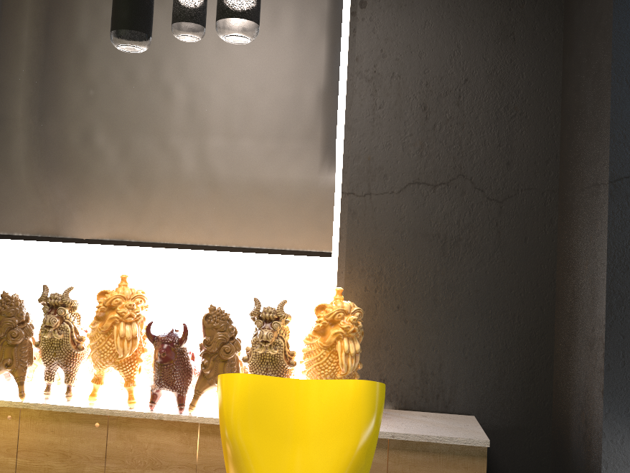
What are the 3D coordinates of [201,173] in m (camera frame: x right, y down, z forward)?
(-0.67, -0.37, 3.74)

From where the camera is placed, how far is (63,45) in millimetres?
3786

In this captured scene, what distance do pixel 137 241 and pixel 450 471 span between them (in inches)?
83.8

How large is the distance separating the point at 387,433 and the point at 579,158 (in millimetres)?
1594

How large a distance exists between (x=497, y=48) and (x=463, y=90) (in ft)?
0.97

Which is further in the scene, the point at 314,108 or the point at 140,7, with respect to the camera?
the point at 314,108

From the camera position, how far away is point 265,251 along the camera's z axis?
12.2ft

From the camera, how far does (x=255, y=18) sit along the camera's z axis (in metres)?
1.71

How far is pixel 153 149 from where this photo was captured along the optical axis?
3.76m

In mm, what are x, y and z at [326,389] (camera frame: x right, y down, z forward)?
(41, 577, 2445)

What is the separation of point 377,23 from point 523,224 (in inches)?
53.0

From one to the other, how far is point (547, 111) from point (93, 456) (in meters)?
2.92

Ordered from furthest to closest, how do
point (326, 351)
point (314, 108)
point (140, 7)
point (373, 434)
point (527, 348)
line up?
point (314, 108) → point (527, 348) → point (326, 351) → point (373, 434) → point (140, 7)

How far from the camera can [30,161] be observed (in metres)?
3.82

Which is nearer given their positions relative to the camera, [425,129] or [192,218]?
[425,129]

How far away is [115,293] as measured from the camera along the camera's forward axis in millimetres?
3073

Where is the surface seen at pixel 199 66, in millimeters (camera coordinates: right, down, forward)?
(-693, -1022, 3749)

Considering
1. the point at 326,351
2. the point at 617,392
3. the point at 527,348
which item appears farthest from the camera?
the point at 527,348

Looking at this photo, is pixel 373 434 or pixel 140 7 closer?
pixel 140 7

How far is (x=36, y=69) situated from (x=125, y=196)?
995 millimetres

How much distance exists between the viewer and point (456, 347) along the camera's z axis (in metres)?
3.42

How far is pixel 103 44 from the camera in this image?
3.78m

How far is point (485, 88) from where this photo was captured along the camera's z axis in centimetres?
341
